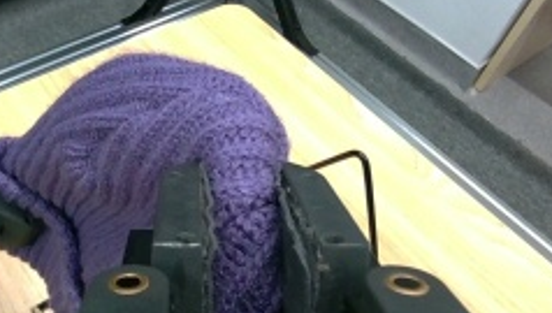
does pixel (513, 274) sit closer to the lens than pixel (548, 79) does yes
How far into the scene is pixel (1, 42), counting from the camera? about 132 cm
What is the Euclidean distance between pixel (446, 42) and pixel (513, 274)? about 118 cm
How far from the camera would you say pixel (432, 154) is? about 135 cm
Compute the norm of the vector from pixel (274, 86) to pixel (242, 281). about 44 cm
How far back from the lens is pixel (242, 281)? about 9 cm
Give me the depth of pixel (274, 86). about 52 cm
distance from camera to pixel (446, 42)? about 150 cm
